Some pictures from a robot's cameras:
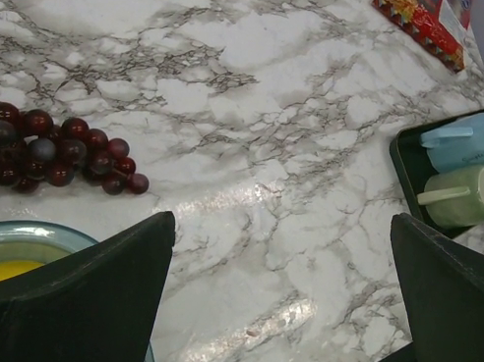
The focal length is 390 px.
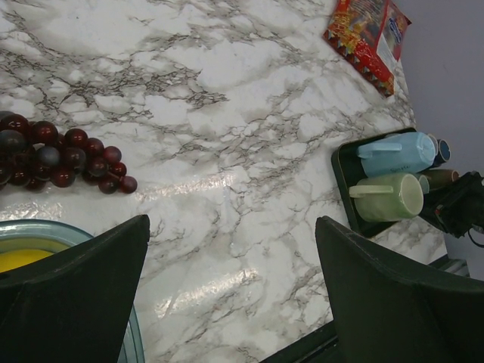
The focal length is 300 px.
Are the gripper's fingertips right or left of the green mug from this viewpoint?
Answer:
left
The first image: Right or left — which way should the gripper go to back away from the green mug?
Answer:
left
